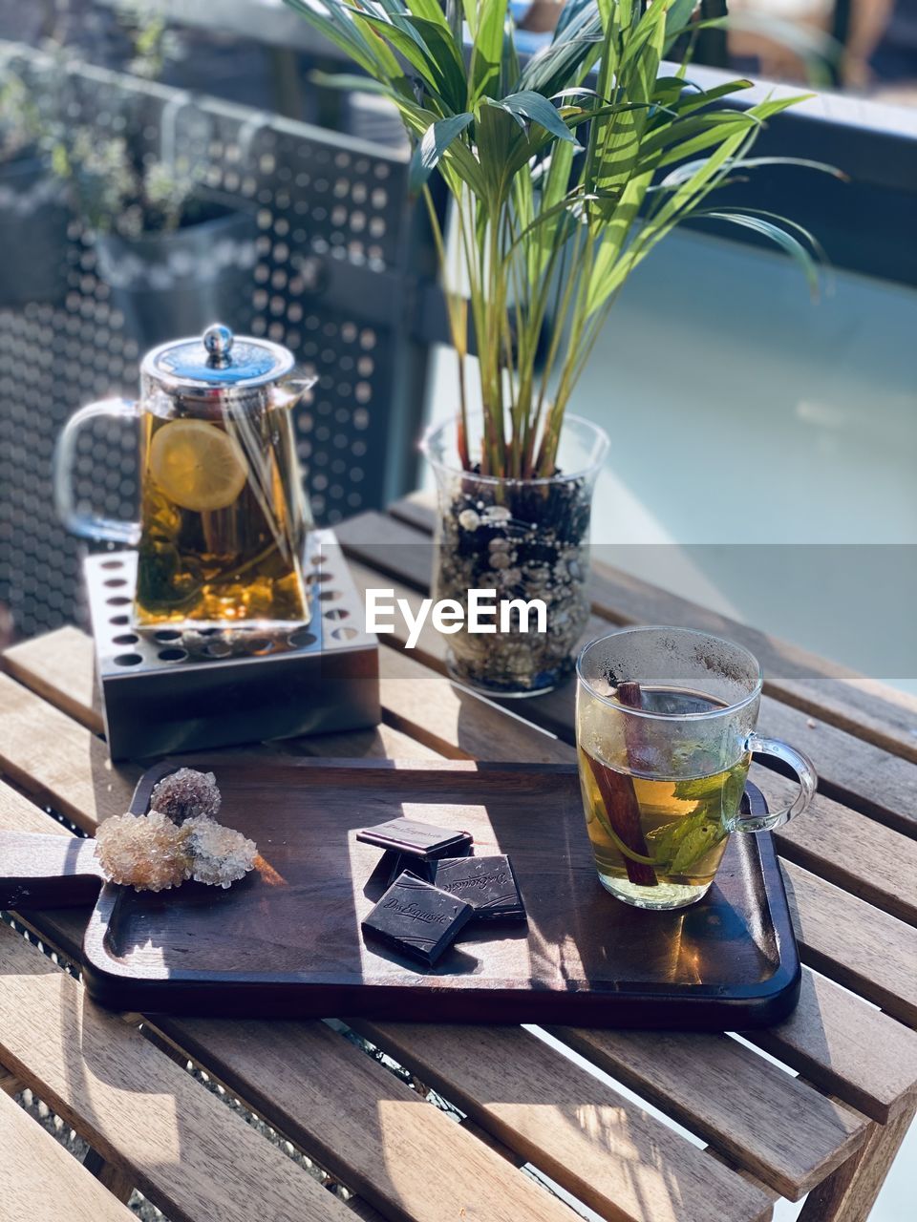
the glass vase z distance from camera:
1.022 m
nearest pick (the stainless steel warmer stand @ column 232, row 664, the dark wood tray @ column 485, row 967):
the dark wood tray
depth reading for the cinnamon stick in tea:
0.876 m
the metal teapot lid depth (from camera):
0.976 m
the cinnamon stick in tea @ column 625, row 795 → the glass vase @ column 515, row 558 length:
0.188 m
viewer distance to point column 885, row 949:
0.907 m
